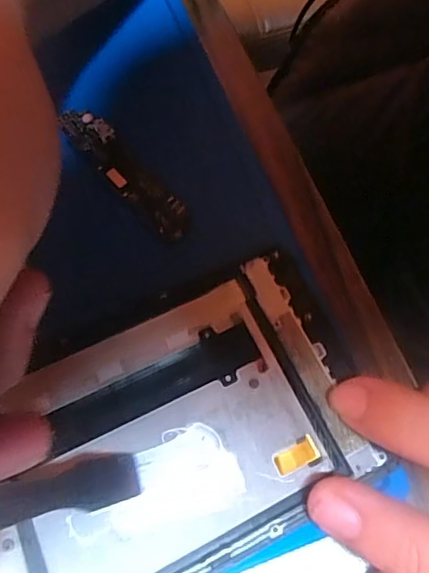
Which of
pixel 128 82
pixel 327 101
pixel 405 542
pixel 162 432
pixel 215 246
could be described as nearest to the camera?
pixel 405 542

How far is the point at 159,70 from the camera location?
0.20m

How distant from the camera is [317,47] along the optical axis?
532 millimetres

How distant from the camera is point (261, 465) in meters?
0.14

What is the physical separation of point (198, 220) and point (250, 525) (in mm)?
92

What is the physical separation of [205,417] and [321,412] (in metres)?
0.03

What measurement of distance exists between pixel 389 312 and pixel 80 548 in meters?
0.32

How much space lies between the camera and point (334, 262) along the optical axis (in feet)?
0.58

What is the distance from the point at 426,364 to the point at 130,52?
1.007 ft

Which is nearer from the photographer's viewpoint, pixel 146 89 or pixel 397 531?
pixel 397 531

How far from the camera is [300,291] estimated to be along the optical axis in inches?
6.51

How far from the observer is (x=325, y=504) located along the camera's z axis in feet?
0.44

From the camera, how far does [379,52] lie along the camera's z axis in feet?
1.68

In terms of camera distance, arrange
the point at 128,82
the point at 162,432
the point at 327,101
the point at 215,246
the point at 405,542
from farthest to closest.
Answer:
the point at 327,101 → the point at 128,82 → the point at 215,246 → the point at 162,432 → the point at 405,542

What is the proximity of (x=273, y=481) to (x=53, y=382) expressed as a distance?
0.219 ft

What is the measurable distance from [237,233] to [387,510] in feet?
0.29

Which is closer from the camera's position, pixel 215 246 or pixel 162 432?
pixel 162 432

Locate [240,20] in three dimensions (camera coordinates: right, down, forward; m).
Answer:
(0.034, -0.346, 0.641)

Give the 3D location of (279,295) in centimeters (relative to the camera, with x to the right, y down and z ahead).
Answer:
(2.0, 0.2, 16.3)

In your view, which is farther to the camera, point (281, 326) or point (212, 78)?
point (212, 78)

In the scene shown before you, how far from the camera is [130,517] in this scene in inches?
5.44

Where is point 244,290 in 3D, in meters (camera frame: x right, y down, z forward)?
(0.009, 0.001, 0.163)

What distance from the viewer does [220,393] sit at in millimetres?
151
